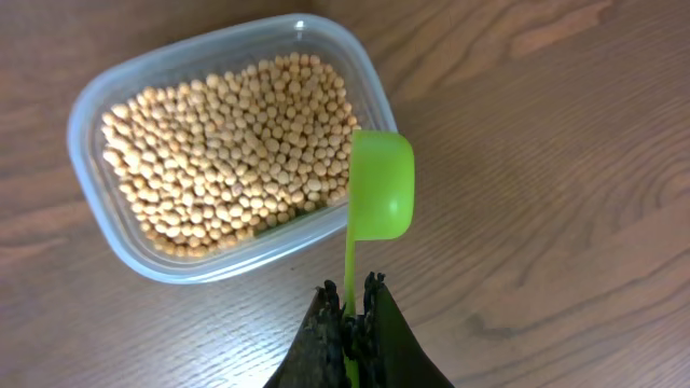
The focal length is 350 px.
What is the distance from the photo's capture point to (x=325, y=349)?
0.067m

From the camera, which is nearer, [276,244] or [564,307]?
[276,244]

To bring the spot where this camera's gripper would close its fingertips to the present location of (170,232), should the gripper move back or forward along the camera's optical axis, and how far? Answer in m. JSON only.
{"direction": "forward", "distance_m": 0.091}

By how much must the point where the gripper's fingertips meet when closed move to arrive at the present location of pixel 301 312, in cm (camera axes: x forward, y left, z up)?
(16.2, 2.9, -5.3)

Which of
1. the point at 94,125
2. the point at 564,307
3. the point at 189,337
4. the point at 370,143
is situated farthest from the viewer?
the point at 564,307

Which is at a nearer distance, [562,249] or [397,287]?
[397,287]

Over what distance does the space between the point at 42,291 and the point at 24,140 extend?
0.098 metres

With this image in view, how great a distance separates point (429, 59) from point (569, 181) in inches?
6.48

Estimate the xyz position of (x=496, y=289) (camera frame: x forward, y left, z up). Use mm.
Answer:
(289, -128, -81)

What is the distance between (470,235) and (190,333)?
224 millimetres

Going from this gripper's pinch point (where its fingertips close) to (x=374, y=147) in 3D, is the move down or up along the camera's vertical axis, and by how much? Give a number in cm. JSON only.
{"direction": "up", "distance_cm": 4.9}

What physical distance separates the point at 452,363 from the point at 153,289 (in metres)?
0.232

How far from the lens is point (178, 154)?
0.189 meters

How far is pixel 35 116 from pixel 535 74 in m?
0.381

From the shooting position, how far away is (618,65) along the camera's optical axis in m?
0.322

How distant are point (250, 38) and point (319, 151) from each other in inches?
2.86

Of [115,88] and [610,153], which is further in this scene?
[610,153]

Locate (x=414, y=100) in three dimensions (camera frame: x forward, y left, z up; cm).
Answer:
(28.1, -5.9, 7.4)

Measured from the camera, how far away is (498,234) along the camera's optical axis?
0.291 metres

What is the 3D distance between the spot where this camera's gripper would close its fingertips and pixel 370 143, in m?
0.054

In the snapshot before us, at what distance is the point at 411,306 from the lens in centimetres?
27.4

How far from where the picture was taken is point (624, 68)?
0.323 meters

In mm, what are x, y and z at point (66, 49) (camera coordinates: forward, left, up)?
(230, 183, 95)

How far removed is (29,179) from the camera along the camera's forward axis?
0.224 m

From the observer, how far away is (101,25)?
23.5 centimetres

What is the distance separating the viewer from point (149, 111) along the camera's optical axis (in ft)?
0.610

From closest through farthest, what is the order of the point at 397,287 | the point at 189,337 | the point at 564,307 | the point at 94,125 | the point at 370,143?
1. the point at 370,143
2. the point at 94,125
3. the point at 189,337
4. the point at 397,287
5. the point at 564,307
